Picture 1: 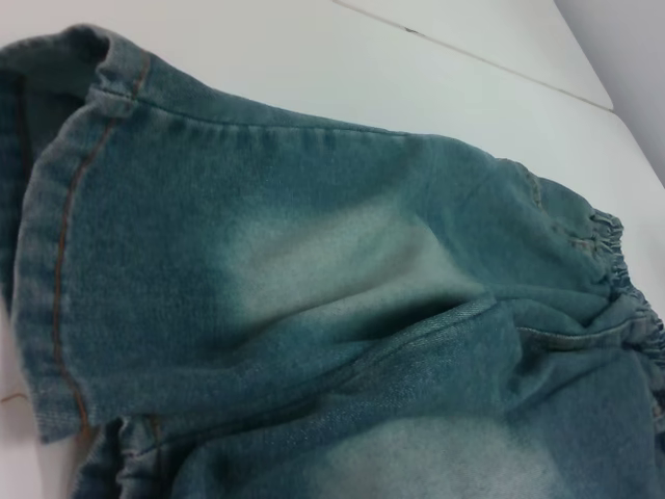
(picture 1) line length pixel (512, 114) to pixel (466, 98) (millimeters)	76
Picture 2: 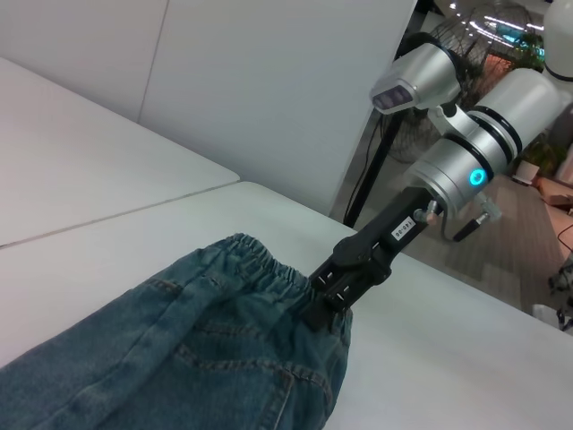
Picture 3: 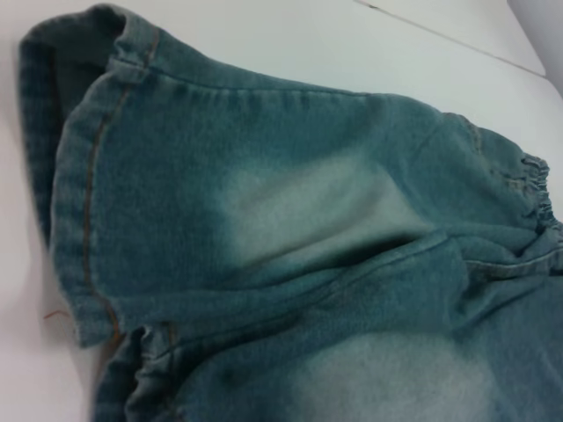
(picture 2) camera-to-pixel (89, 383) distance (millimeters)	332
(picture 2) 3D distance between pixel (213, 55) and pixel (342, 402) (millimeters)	615
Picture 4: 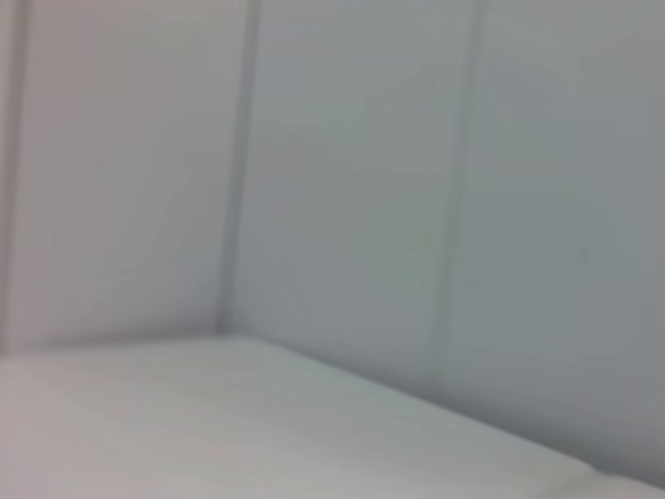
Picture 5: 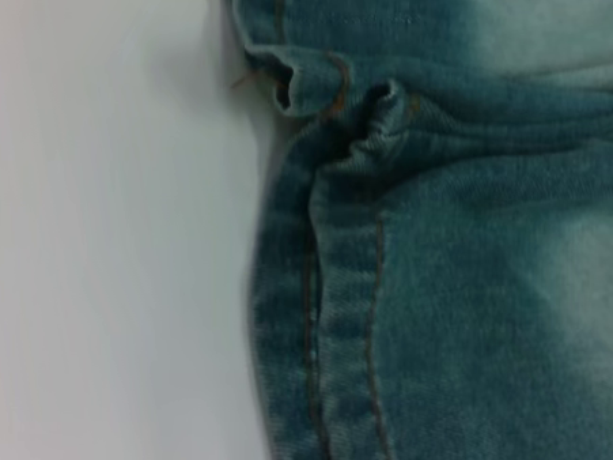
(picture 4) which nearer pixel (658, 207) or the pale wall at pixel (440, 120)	pixel (658, 207)
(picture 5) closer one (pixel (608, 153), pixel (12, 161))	pixel (12, 161)
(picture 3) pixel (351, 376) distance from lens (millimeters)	277
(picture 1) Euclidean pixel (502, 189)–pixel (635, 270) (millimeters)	243
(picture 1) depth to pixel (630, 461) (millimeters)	412
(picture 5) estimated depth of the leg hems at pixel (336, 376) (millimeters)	200
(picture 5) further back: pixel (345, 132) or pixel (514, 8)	pixel (514, 8)
